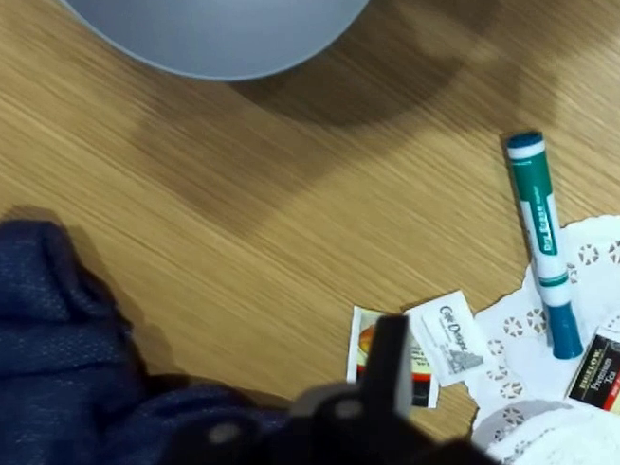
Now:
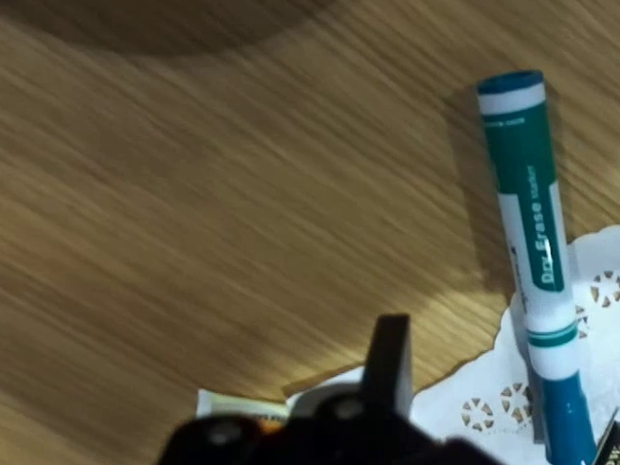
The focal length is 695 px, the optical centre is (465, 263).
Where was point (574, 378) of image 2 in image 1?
[567, 305]
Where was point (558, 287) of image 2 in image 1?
[554, 253]
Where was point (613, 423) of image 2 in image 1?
[595, 336]
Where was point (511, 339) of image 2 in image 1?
[531, 282]
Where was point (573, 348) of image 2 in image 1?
[565, 287]
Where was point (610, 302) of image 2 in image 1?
[590, 262]
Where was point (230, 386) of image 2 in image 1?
[371, 305]
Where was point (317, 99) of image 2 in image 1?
[421, 147]
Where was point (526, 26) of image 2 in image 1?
[536, 107]
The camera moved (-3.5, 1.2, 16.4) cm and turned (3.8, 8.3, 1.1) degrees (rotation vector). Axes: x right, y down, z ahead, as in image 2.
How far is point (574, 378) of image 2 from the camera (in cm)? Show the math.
In image 1: (567, 305)
Lens distortion: small
With the camera's turn undone = (567, 305) rotated by (-3.8, -8.3, -1.1) degrees = (467, 350)
Disparity in x = 467 - 574 = -107 px
Pixels from centre = 467 - 465 = 2 px
Depth = (focal length × move right - pixels from centre × move ahead) / disparity = (695 × (-3.5) - 2 × 16.4) / (-107) = (-2432.5 - 32.8) / (-107) = -2465.3 / (-107) = 23.0 cm
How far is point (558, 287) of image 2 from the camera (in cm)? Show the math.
In image 1: (554, 253)
Lens distortion: small
With the camera's turn undone = (554, 253) rotated by (-3.8, -8.3, -1.1) degrees = (453, 298)
Disparity in x = 453 - 558 = -105 px
Pixels from centre = 453 - 465 = -12 px
Depth = (focal length × move right - pixels from centre × move ahead) / disparity = (695 × (-3.5) - (-12) × 16.4) / (-105) = (-2432.5 - (-196.8)) / (-105) = -2235.7 / (-105) = 21.3 cm
